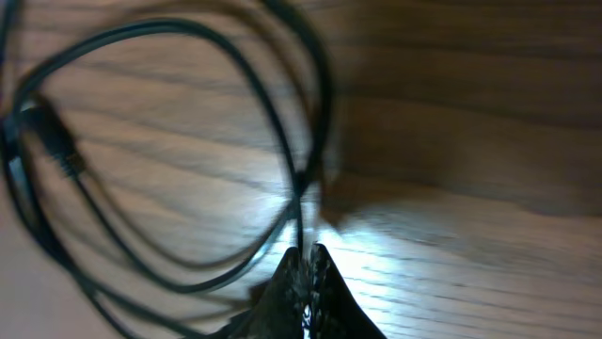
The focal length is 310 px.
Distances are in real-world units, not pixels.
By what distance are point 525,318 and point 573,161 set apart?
5.4 centimetres

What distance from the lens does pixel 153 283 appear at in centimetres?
14.0

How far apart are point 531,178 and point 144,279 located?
15.7cm

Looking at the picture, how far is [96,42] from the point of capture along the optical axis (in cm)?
11.2

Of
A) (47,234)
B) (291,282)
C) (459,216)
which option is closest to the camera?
(291,282)

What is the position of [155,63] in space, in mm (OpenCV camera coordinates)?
(-51, -37, 109)

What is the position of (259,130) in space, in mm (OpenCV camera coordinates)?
(-14, -13, 106)

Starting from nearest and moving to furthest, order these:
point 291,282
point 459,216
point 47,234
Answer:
point 291,282
point 459,216
point 47,234

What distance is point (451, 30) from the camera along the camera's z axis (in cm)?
8.3

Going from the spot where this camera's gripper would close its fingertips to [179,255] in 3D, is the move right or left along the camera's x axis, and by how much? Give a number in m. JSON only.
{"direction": "left", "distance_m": 0.051}

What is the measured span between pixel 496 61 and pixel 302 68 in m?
0.06

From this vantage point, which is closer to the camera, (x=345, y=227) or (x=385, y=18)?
(x=385, y=18)

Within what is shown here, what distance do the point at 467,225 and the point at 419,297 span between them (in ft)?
0.10

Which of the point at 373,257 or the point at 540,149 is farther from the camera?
the point at 373,257

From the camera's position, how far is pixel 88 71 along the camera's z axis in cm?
11.7

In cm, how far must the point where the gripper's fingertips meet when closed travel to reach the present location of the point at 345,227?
2.6

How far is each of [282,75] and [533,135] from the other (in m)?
0.08

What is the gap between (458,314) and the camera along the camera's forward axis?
106 mm

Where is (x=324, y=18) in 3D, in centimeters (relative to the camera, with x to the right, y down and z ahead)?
(0.8, -4.5, 9.1)

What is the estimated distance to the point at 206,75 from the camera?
0.10 meters

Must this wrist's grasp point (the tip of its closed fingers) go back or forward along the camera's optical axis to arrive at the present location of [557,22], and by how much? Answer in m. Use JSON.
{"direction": "back", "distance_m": 0.018}

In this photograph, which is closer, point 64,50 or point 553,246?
point 553,246

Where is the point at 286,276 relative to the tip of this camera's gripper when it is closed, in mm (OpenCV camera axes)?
(-3, -8, -20)

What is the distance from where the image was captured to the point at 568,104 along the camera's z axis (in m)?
0.08

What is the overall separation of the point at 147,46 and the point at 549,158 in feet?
0.44

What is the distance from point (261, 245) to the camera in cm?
11.9

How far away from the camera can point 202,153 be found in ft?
0.37
